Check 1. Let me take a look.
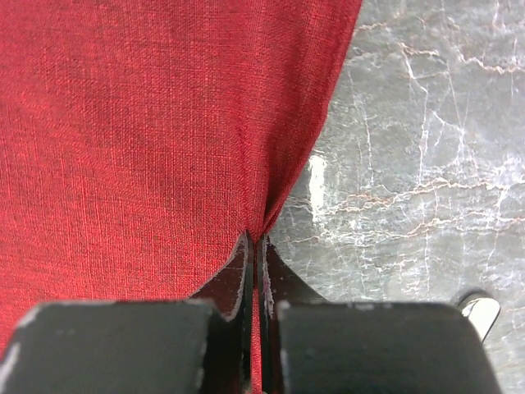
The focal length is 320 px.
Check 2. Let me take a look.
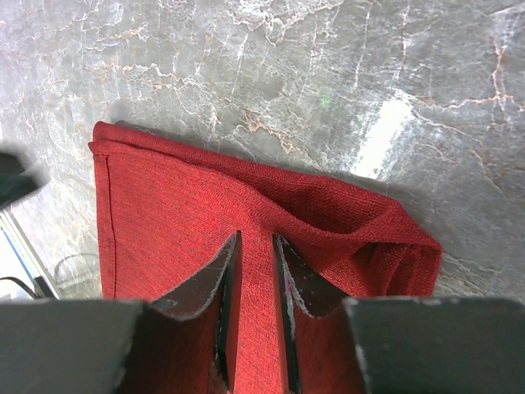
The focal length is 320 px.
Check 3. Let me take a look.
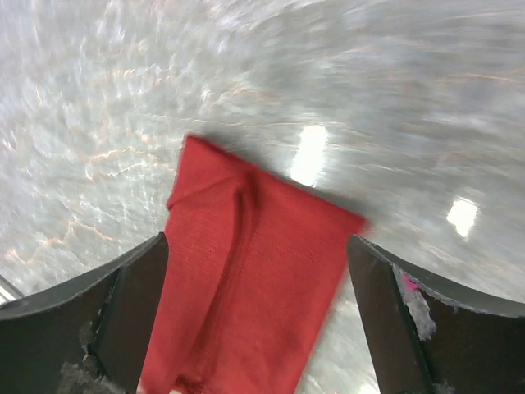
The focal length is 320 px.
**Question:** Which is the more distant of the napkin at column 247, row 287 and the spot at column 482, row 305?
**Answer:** Probably the napkin at column 247, row 287.

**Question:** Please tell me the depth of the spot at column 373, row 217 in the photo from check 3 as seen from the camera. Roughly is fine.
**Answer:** Estimated at 23 cm.

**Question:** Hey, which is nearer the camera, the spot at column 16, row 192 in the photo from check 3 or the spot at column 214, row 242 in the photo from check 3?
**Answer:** Closer: the spot at column 214, row 242 in the photo from check 3

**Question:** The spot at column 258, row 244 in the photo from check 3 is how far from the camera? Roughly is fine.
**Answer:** 27 cm from the camera.

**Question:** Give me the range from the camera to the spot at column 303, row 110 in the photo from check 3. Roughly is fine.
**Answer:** Roughly 24 cm.

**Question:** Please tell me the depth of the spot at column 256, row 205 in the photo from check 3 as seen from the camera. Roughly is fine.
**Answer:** That's 26 cm.

